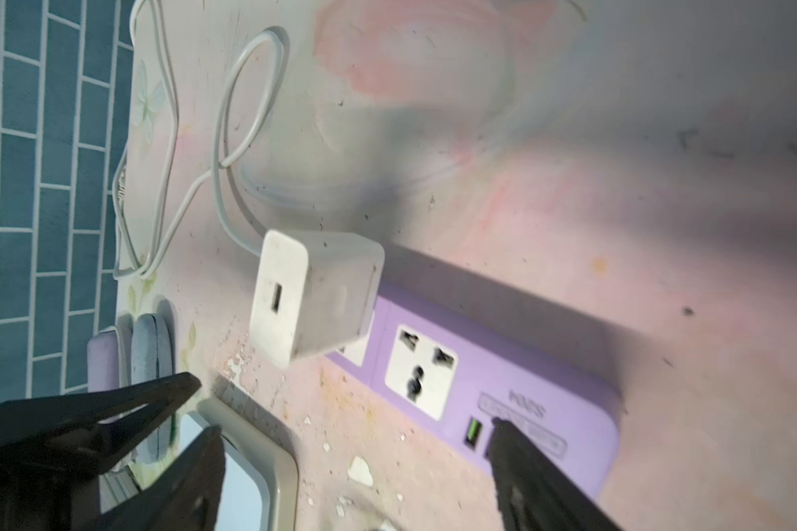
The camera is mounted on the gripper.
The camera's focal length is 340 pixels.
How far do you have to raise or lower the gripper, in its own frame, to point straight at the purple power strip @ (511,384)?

down by 29 mm

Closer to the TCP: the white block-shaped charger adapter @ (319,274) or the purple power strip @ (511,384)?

white block-shaped charger adapter

